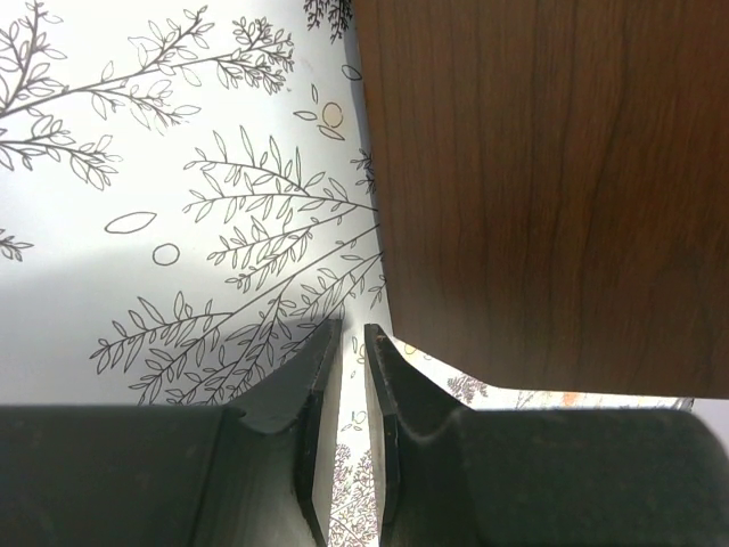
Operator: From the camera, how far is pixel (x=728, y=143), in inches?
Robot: About 2.9 in.
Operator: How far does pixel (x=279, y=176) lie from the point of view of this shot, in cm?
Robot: About 12.5 cm.
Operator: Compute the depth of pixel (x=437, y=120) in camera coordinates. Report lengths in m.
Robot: About 0.115 m.
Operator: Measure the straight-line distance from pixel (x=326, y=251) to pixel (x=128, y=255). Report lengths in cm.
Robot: About 5.9 cm.
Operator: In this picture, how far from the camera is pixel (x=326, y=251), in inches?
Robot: About 5.6 in.
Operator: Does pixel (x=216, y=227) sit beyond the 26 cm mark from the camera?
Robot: Nope.
